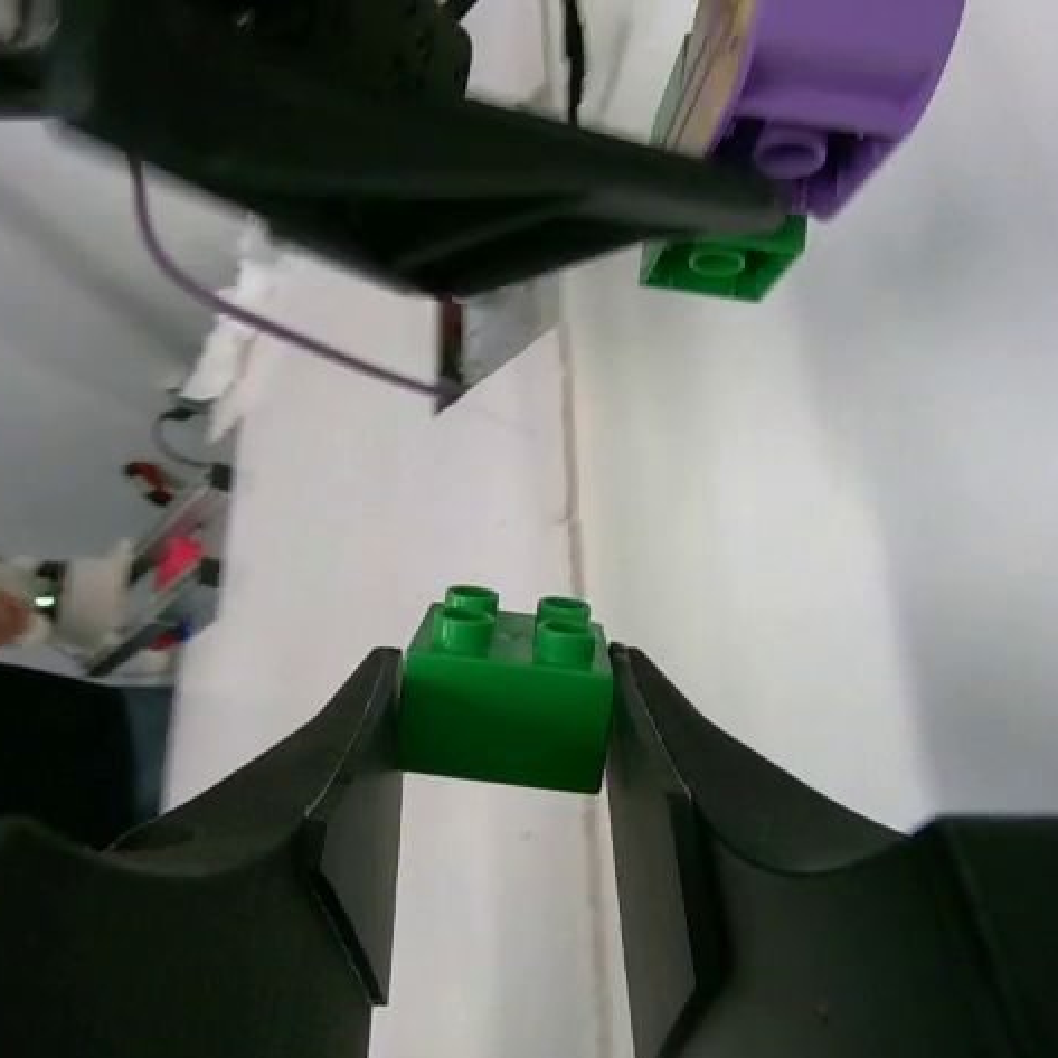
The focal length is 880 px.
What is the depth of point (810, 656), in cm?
34.2
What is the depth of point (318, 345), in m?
0.798
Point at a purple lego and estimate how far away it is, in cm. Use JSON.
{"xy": [842, 77], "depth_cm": 13.8}
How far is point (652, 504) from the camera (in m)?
0.431
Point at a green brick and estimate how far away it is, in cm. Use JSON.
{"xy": [508, 692], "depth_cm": 12.6}
